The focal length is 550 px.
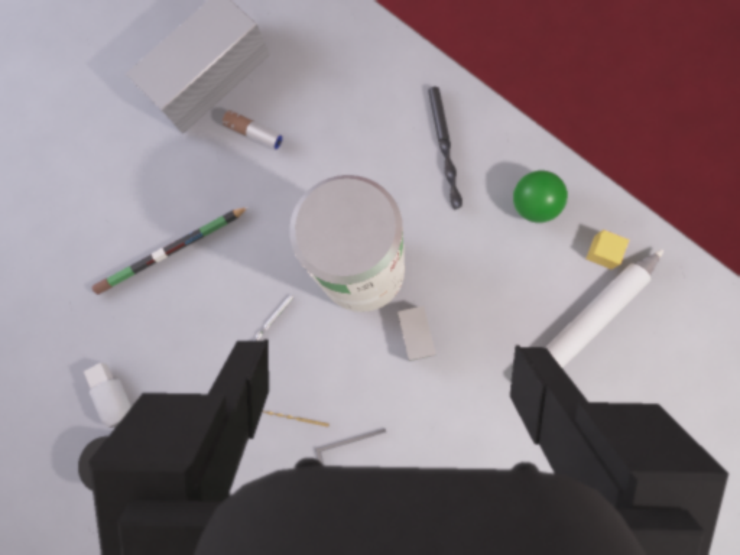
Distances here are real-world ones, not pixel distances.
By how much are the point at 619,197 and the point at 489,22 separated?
856mm

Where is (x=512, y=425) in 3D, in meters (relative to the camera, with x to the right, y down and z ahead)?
(0.104, 0.108, 0.405)

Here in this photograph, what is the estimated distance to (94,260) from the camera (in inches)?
17.85

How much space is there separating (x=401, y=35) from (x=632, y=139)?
0.776 metres

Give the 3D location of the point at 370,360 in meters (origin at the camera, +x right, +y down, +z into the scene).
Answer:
(0.001, 0.063, 0.422)

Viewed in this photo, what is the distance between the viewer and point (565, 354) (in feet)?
1.297

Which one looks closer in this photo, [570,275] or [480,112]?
[570,275]

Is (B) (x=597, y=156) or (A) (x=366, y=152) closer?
(A) (x=366, y=152)

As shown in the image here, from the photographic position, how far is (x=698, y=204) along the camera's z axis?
1044 millimetres

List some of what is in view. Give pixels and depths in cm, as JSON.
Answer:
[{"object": "block", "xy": [416, 333], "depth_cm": 40.6}, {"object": "ball", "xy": [539, 197], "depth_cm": 39.9}, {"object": "can", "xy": [350, 242], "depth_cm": 31.5}, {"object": "marker", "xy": [603, 310], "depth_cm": 39.9}, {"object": "hex key", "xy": [347, 441], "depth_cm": 40.8}]

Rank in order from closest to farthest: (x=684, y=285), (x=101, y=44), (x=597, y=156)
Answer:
(x=684, y=285), (x=101, y=44), (x=597, y=156)

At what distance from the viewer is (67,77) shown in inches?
19.27

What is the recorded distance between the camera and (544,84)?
1.114 metres

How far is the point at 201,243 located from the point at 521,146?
0.887ft

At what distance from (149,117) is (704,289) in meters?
0.468

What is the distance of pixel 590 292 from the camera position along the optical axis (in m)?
0.421

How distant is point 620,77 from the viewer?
1105 millimetres

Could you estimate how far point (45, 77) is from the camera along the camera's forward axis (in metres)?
0.491
